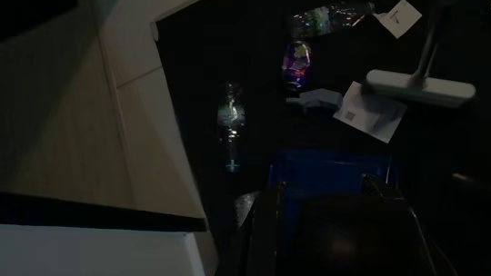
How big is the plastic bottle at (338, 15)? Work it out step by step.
Physical size ~ 18.3 cm
Edges: (290, 28), (373, 7)
Size in pixels = sqrt((373 - 290)**2 + (28 - 7)**2) = 86 px
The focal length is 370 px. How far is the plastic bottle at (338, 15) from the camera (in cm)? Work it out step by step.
Distance = focal length * physical size / size in pixels = 370 * 18.3 / 86 = 78.7 cm
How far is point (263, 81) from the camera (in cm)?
79.6
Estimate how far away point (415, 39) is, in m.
0.745
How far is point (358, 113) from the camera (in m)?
0.725
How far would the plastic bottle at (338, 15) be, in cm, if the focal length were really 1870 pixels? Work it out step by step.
Distance = focal length * physical size / size in pixels = 1870 * 18.3 / 86 = 397.9 cm
